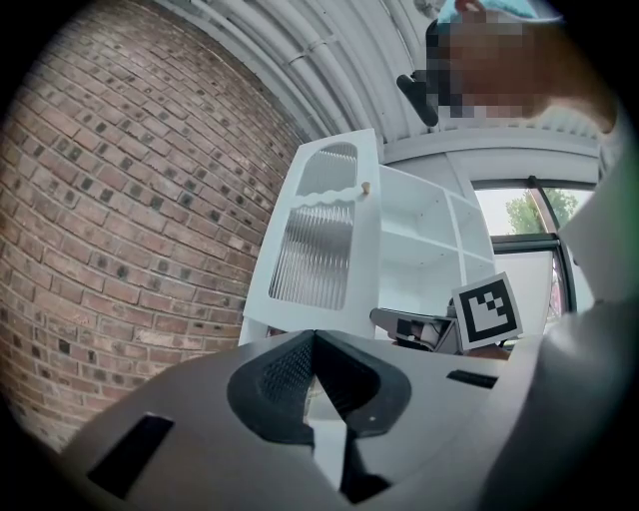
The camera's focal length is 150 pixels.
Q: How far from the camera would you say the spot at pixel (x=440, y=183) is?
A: 98.4cm
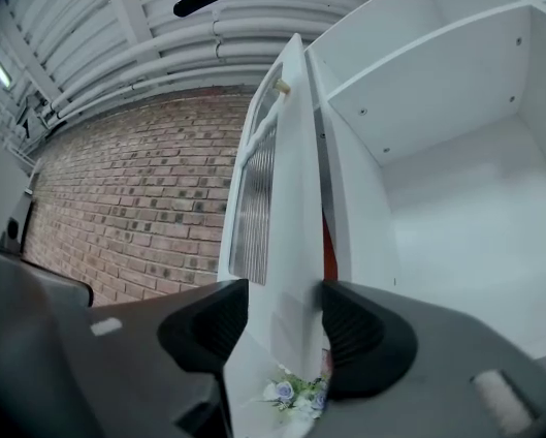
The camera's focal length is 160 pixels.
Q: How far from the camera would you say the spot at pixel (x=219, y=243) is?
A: 61.3cm
